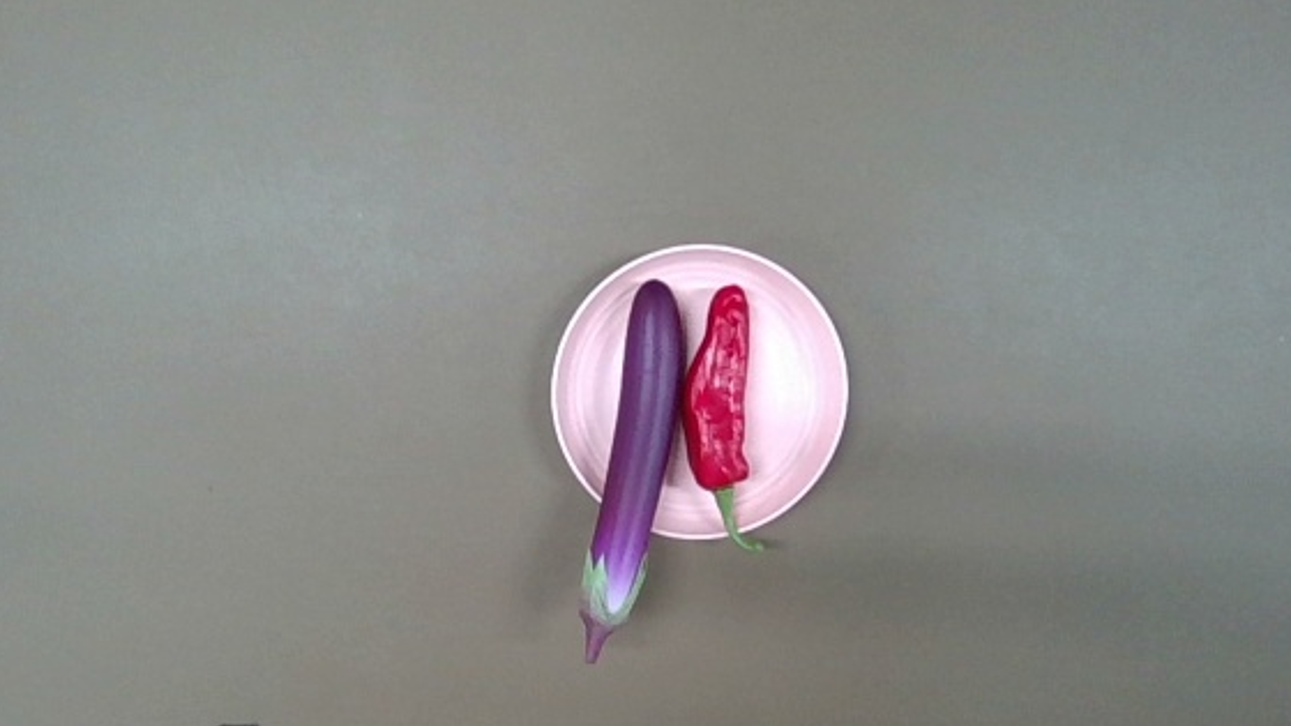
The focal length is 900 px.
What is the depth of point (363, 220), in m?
0.616
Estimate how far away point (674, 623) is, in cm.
64.8
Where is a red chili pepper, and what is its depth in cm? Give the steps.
Location: (718, 369)
Endpoints: (712, 303), (725, 527)
Size in pixels = √((725 - 712)² + (527 - 303)²) = 224 px
Real size ≈ 15.0 cm
Depth = focal length · real size / size in pixels = 900 · 15.0 / 224 = 60.3 cm
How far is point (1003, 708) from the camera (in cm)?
64.7
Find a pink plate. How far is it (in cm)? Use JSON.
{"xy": [798, 369], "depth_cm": 61.1}
